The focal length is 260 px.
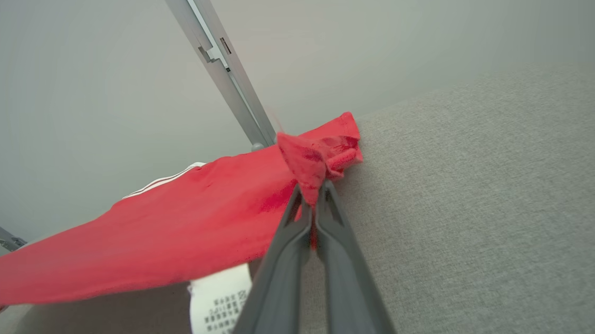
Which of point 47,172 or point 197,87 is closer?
point 197,87

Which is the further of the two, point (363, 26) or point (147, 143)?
point (147, 143)

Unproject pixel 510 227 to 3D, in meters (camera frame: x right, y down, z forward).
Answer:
(0.148, 0.042, 0.173)

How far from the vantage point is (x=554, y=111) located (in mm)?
241

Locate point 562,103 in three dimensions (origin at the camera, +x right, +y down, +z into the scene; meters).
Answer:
(0.269, -0.065, 0.246)

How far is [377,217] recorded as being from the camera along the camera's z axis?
21.8 cm

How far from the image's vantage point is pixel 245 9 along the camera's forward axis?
1.740 ft

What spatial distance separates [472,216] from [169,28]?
62.8 cm

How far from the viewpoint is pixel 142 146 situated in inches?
28.06

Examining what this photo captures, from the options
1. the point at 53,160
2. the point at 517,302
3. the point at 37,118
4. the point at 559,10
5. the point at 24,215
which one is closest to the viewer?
the point at 517,302

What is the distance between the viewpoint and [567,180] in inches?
7.23

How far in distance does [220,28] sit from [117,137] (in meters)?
0.41

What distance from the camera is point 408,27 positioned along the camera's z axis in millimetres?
553

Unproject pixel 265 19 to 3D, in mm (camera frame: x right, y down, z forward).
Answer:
(-67, -308, 542)

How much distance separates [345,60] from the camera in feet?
1.94

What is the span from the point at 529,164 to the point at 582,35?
2.180 feet

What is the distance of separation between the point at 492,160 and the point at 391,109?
6.52 inches

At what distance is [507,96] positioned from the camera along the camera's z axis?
11.27 inches

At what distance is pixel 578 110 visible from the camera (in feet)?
0.76

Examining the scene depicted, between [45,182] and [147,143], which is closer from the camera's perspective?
[147,143]

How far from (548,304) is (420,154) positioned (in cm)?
15.4

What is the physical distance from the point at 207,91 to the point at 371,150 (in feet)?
1.57

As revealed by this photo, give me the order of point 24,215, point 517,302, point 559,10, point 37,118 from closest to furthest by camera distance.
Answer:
point 517,302, point 559,10, point 37,118, point 24,215
